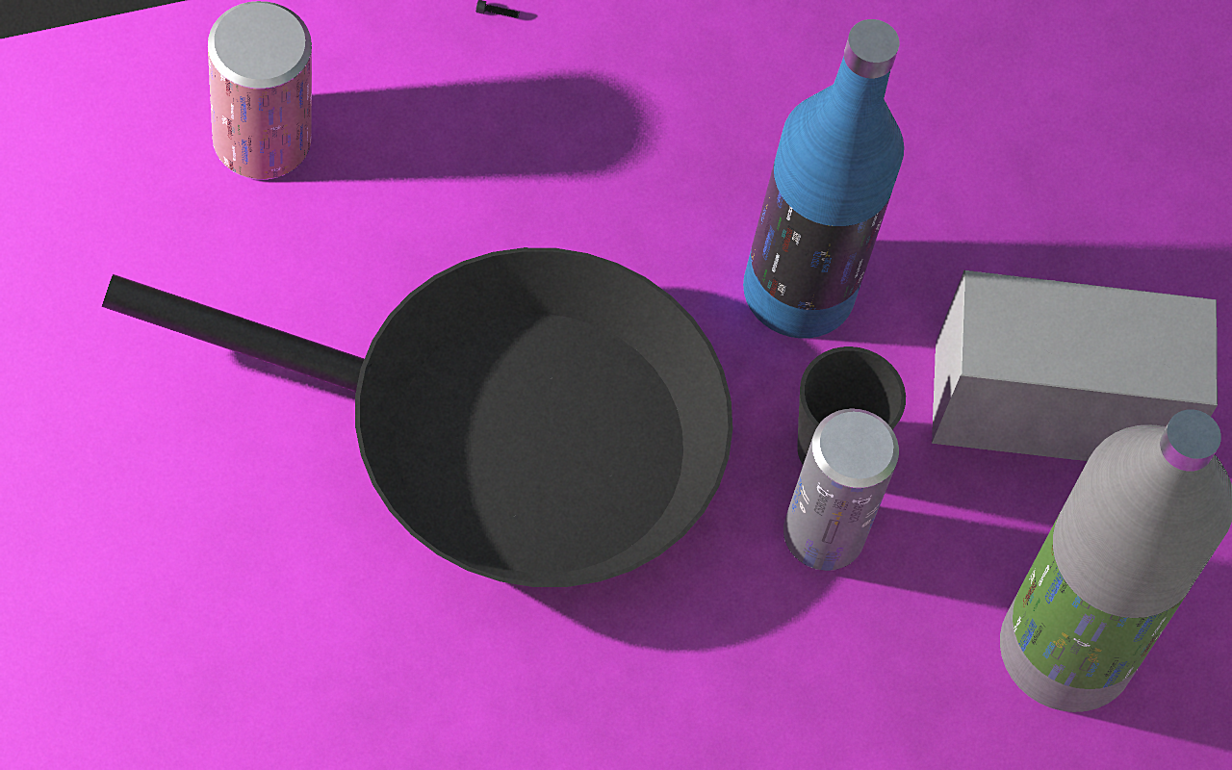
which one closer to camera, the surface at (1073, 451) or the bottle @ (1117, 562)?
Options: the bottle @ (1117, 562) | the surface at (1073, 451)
the bottle @ (1117, 562)
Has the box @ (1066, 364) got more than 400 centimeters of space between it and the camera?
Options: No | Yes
No
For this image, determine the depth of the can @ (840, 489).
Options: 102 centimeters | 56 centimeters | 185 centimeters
185 centimeters
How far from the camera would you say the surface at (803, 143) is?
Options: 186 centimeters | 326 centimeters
186 centimeters
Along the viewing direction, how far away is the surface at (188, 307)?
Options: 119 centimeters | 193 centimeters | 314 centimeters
193 centimeters
